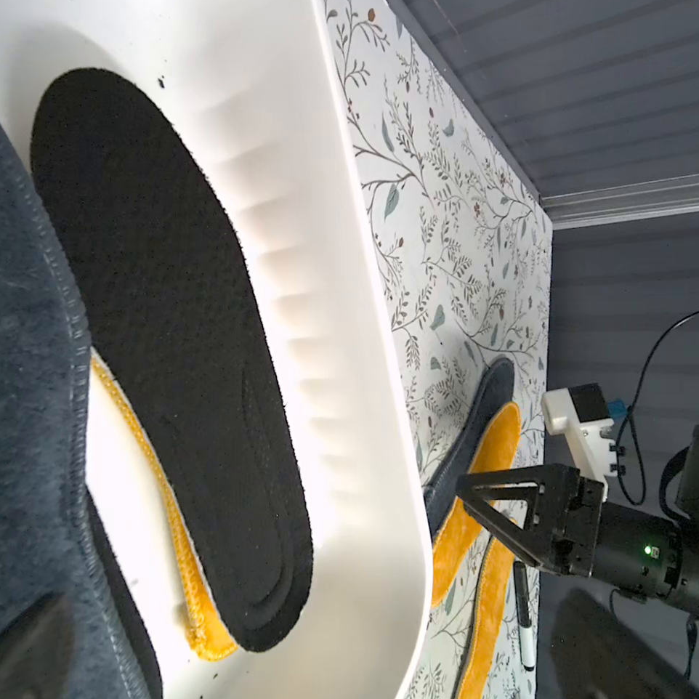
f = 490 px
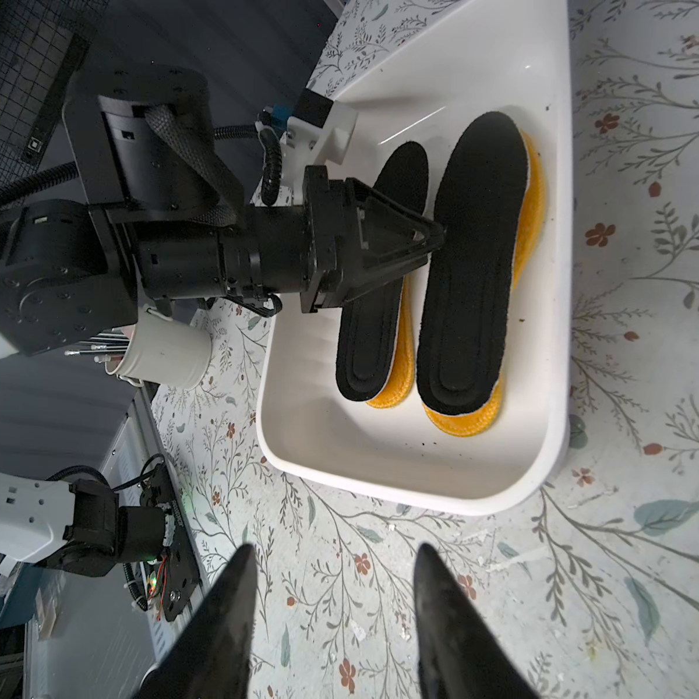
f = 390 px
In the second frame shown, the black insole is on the right.
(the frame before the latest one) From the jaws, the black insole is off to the left as seen in the photo.
